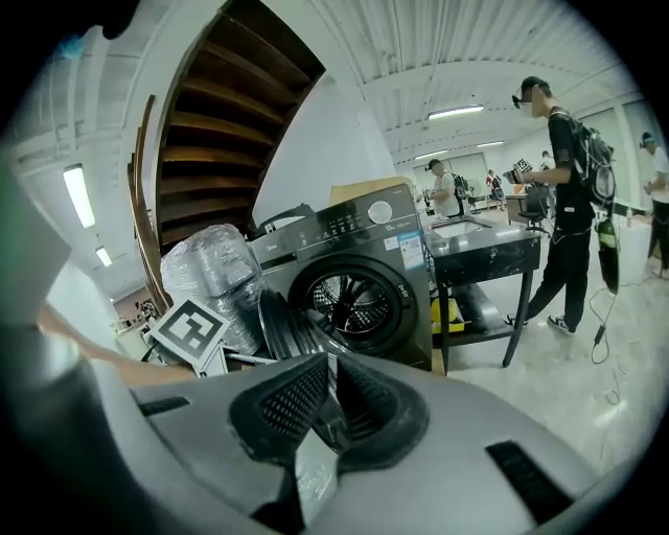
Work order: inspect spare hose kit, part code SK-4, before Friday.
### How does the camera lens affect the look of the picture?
The wide fisheye lens bends straight lines and leaves the corners black.

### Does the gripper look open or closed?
It looks closed or nearly closed, with the tips of its two dark fingers close together.

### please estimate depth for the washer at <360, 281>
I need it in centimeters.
54.0 centimeters

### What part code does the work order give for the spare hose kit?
The part code is SK-4.

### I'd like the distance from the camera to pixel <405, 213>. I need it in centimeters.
41.3 centimeters

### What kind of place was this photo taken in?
It is a large, white-walled indoor space with a pale, shiny floor.

